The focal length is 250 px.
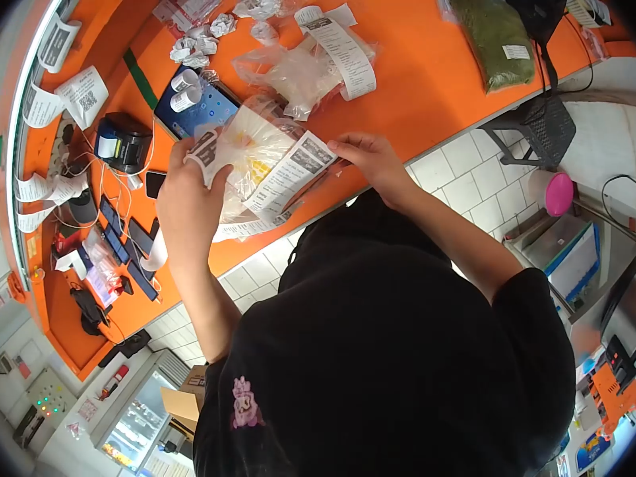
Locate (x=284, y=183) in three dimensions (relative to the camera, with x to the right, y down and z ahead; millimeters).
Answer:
(-46, -76, 331)

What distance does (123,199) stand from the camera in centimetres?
57.4

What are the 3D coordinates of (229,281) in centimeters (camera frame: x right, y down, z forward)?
(-60.4, 29.3, 158.0)

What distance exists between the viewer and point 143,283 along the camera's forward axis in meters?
0.701

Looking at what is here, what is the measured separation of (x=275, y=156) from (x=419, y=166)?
1042 mm

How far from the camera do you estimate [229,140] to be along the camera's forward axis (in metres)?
0.285

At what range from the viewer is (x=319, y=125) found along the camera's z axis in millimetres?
388

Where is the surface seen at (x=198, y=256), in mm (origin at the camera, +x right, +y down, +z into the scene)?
(-127, 20, 238)

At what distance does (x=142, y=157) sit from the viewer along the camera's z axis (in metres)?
0.512

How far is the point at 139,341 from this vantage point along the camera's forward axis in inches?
83.96

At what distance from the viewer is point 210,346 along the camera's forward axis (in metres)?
0.300

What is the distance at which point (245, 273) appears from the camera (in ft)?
5.161

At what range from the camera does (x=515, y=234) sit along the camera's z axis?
1.133 metres
